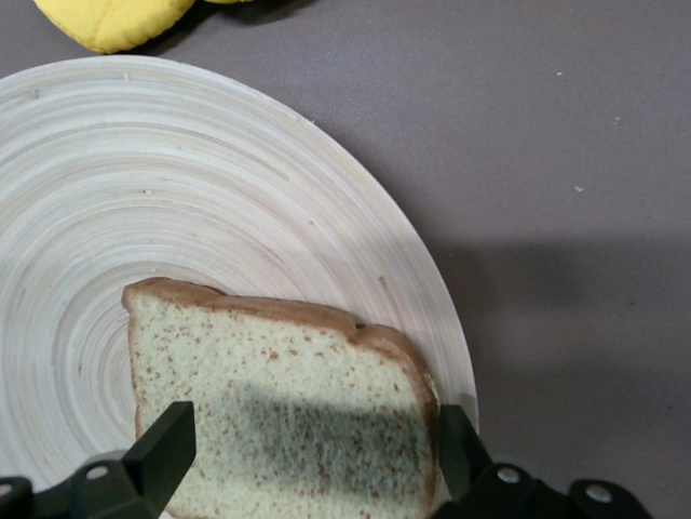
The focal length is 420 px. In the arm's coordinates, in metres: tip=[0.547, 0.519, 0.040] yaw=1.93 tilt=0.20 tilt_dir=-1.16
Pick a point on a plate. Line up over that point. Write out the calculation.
Plate: at (162, 216)
Spot straight below the gripper: (320, 413)
Error right in the picture ≈ -0.077 m
Error up in the picture ≈ 0.078 m
Picture right, in the arm's axes = (cos(yaw), sin(yaw)) = (cos(1.93), sin(1.93)) = (-0.352, 0.936)
Picture up, in the arm's axes = (-sin(yaw), cos(yaw)) = (-0.936, -0.352)
Move = error right × picture right + error up × picture up = -0.077 × (-0.352, 0.936) + 0.078 × (-0.936, -0.352) = (-0.046, -0.100) m
Goal = tip + move = (0.547, 0.519) + (-0.046, -0.100) = (0.501, 0.419) m
Distance to move = √((-0.046)² + (-0.100)²) = 0.110 m
Already lined up (within 0.02 m)? 0.110 ≥ 0.02, so no
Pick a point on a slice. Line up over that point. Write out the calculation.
Slice: at (281, 394)
Spot straight below the gripper: (320, 413)
Error right in the picture ≈ -0.016 m
Error up in the picture ≈ 0.007 m
Picture right, in the arm's axes = (cos(yaw), sin(yaw)) = (cos(1.93), sin(1.93)) = (-0.352, 0.936)
Picture up, in the arm's axes = (-sin(yaw), cos(yaw)) = (-0.936, -0.352)
Move = error right × picture right + error up × picture up = -0.016 × (-0.352, 0.936) + 0.007 × (-0.936, -0.352) = (-0.001, -0.017) m
Goal = tip + move = (0.547, 0.519) + (-0.001, -0.017) = (0.546, 0.502) m
Distance to move = √((-0.001)² + (-0.017)²) = 0.017 m
Already lined up (within 0.02 m)? 0.017 < 0.02, so yes
